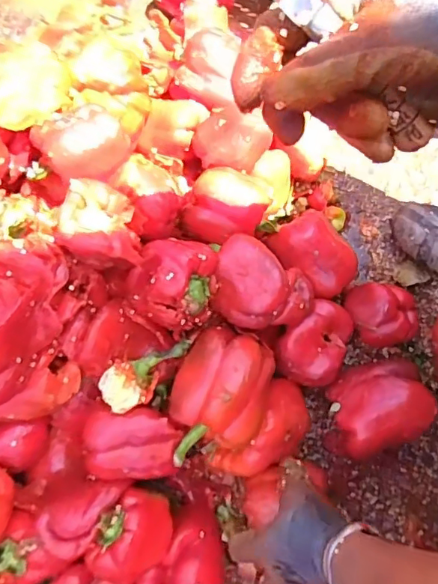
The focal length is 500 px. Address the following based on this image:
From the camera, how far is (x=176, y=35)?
68.7 centimetres

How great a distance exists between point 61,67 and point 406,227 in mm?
467

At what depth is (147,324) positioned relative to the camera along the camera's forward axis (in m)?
0.538

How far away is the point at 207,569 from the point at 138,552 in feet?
0.266

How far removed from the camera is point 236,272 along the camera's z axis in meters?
0.505

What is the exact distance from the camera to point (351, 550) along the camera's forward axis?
41.6cm

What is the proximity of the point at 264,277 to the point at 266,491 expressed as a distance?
0.748ft

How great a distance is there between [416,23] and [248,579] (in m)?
0.625

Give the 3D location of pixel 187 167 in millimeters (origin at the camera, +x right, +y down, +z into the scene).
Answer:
(-37, -168, 643)

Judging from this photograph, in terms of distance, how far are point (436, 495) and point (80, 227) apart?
51.7 centimetres

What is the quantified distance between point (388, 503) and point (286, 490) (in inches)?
7.22

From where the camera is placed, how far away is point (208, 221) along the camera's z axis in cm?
54.7

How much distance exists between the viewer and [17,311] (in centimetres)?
45.4

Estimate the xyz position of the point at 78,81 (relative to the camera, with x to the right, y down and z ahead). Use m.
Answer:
(-0.151, -0.236, 0.541)

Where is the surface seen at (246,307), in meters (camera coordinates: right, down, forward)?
(0.032, 0.009, 0.506)

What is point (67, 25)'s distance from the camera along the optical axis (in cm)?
73.1

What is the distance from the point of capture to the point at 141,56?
0.695 meters

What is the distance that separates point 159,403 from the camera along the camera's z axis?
0.566 m
